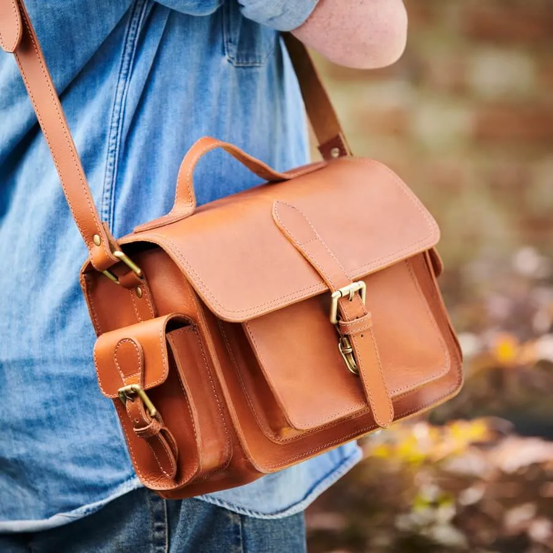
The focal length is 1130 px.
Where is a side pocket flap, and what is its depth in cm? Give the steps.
Pixel: (136, 352)
Edge pixels: (98, 378), (186, 318)
Span in pixels = √((186 - 98)² + (378 - 318)²) = 107 px
Physical span ≈ 8.8 cm
Distance = focal length × physical span / span in pixels = 1130 × 8.8 / 107 = 92.9 cm
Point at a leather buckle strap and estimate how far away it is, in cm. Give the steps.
Pixel: (346, 306)
Edge pixels: (289, 204), (392, 420)
Span in pixels = √((392 - 289)² + (420 - 204)²) = 239 px
Physical span ≈ 21.1 cm
Distance = focal length × physical span / span in pixels = 1130 × 21.1 / 239 = 99.8 cm
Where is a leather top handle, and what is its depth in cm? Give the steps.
Pixel: (188, 173)
Edge pixels: (134, 228), (324, 162)
Span in pixels = √((324 - 134)² + (228 - 162)²) = 201 px
Physical span ≈ 17.5 cm
Distance = focal length × physical span / span in pixels = 1130 × 17.5 / 201 = 98.4 cm
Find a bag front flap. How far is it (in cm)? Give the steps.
Pixel: (270, 261)
Edge pixels: (130, 239), (423, 207)
Span in pixels = √((423 - 130)² + (239 - 207)²) = 295 px
Physical span ≈ 26.0 cm
Distance = focal length × physical span / span in pixels = 1130 × 26.0 / 295 = 99.6 cm
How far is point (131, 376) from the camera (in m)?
0.93
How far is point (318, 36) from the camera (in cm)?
102.4
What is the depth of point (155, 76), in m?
1.02
